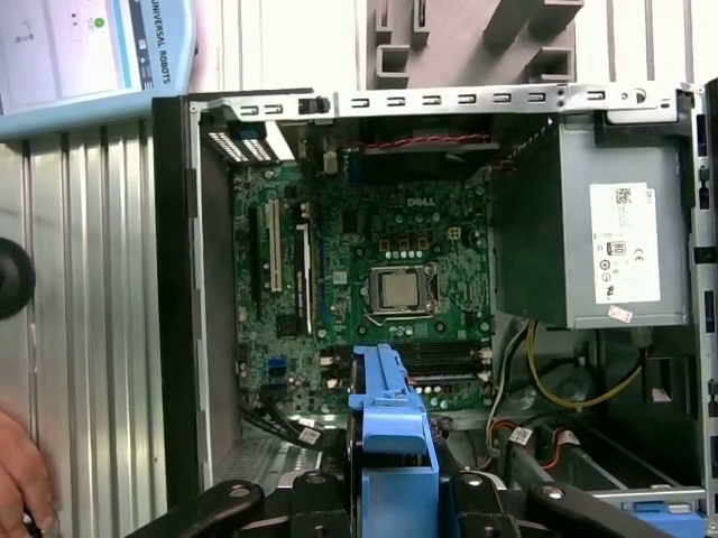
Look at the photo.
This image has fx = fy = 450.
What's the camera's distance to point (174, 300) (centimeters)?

27.1

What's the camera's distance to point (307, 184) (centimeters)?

42.8

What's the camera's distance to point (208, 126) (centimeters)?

29.4

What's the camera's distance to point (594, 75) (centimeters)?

44.5

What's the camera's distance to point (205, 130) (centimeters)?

29.6

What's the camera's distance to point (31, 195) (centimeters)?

44.7

